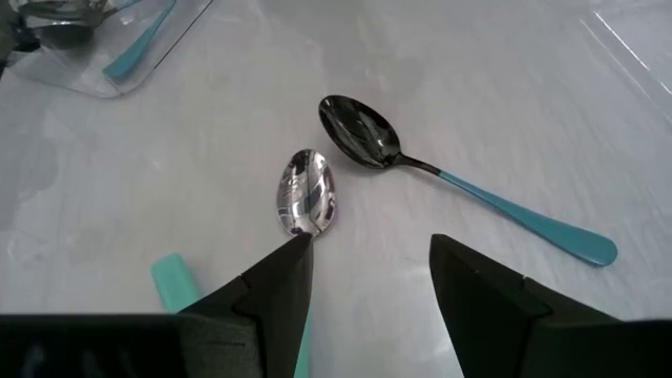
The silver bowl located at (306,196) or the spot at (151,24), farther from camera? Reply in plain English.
Of the two, the silver bowl located at (306,196) and the spot at (151,24), the farther is the spot at (151,24).
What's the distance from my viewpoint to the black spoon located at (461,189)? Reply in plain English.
Measured from the camera, the black spoon located at (461,189) is 23 centimetres away.
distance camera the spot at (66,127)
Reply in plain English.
Relative to the camera, the spot at (66,127) sits at a depth of 28 centimetres.
